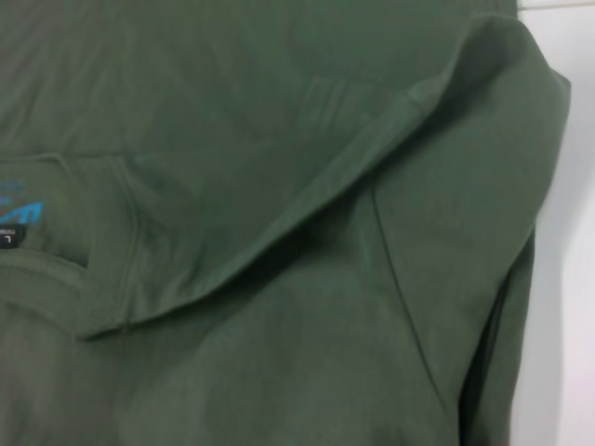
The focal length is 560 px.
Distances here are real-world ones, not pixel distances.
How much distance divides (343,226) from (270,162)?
59 mm

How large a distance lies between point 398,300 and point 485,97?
0.099 m

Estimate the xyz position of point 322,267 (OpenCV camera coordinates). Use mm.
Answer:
(8, 19, 249)

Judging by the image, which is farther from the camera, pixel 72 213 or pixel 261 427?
pixel 72 213

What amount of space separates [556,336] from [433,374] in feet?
0.155

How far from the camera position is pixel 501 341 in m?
0.214

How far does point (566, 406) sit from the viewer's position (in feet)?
0.654

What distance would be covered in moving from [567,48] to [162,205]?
0.701 feet

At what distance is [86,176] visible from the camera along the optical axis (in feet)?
1.055

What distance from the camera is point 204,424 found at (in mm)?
226

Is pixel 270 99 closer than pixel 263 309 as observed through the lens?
No

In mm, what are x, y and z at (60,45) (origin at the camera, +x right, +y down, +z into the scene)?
(-165, -122, 386)

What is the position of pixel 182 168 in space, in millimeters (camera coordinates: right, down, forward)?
(-65, -30, 304)

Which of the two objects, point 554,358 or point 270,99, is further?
point 270,99

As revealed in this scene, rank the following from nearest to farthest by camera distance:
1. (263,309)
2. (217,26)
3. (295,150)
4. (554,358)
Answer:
(554,358), (263,309), (295,150), (217,26)

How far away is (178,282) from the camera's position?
0.269 meters

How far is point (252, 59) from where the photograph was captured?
12.86 inches

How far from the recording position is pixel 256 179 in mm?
286

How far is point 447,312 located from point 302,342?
0.060m

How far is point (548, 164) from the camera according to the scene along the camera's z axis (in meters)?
0.232

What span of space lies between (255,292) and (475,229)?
99mm

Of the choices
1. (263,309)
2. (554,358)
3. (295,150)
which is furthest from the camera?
(295,150)

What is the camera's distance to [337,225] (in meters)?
0.256
